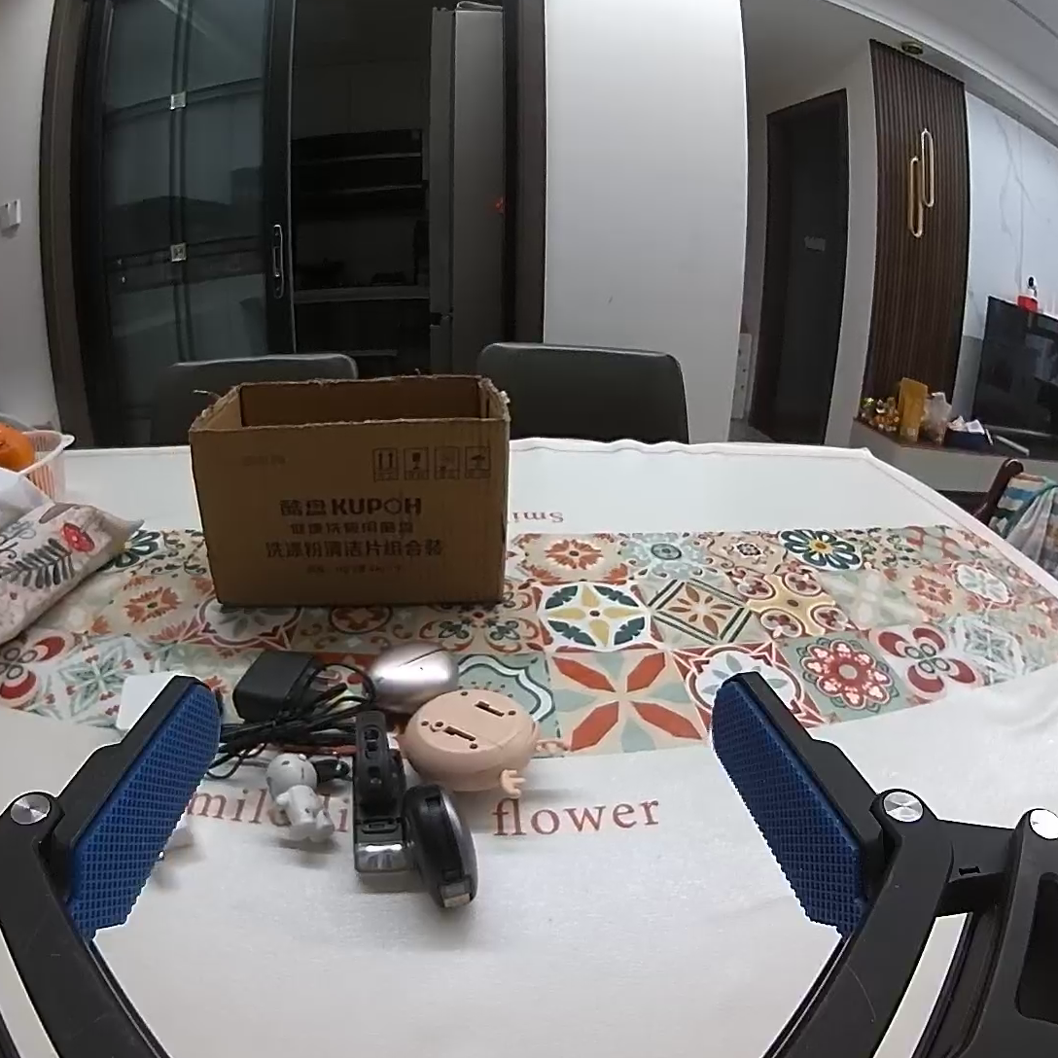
### Toward the cardboard box at pixel (x=337, y=493), how far does the small white figurine at pixel (x=289, y=779) need to go in each camera direction: left/right, up/down, forward/back?
A. right: 0.0 cm, up: 14.7 cm, forward: 14.3 cm
B. right: 0.0 cm, down: 14.7 cm, forward: 14.3 cm
A.

### Is the cardboard box at pixel (x=337, y=493) over 30 cm across?
A. No
B. Yes
A.

